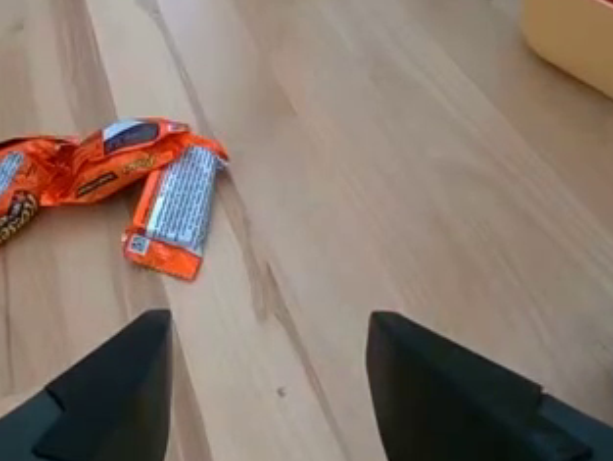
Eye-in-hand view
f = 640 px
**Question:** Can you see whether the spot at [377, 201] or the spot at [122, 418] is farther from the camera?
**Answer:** That would be the spot at [377, 201].

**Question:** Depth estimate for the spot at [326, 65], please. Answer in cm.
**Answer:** Its depth is about 37 centimeters.

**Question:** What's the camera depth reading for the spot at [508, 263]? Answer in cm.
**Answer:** The spot at [508, 263] sits about 28 centimeters away.

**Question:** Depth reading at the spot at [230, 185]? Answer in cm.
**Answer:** 32 centimeters or so.

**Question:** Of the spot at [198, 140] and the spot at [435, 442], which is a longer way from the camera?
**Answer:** The spot at [198, 140].

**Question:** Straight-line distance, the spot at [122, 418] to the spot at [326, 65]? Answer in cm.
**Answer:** Approximately 33 centimeters.

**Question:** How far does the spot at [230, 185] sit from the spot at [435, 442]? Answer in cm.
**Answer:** About 25 centimeters apart.

